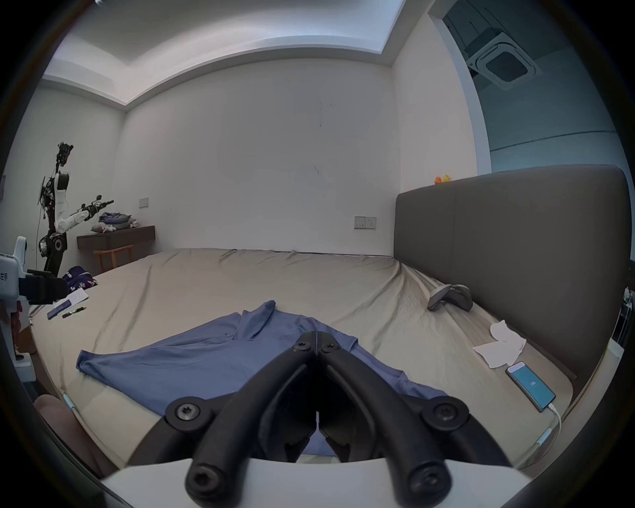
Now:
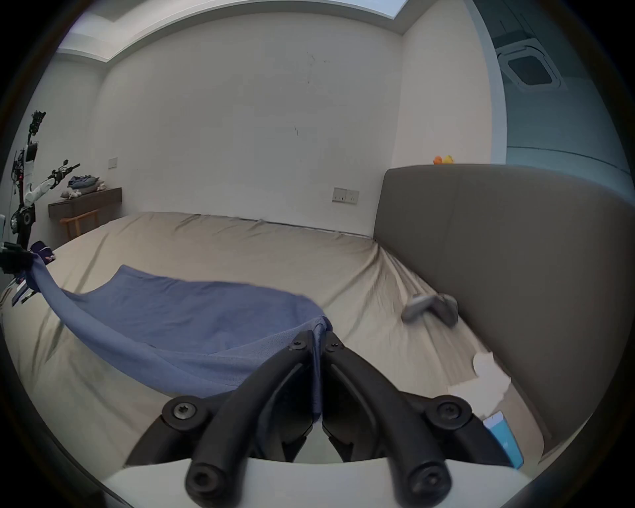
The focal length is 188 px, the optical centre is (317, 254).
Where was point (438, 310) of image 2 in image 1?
[456, 300]
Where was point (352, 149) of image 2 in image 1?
[365, 181]
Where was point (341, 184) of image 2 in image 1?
[360, 212]
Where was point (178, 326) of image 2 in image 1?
[256, 327]
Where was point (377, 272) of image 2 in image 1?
[403, 280]
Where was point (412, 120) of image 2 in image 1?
[412, 147]
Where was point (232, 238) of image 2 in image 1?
[274, 267]
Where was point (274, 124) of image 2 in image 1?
[295, 165]
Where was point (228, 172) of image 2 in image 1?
[259, 210]
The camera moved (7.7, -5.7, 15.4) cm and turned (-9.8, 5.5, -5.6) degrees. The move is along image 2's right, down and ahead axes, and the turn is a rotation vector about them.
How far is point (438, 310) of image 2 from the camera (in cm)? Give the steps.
Match in image 1: (456, 300)
Lens distortion: too large to triangulate
Depth by eye ≈ 46.6 cm
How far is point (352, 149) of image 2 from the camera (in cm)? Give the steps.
Match in image 1: (365, 181)
Lens distortion: too large to triangulate
Depth by eye ≈ 112.5 cm
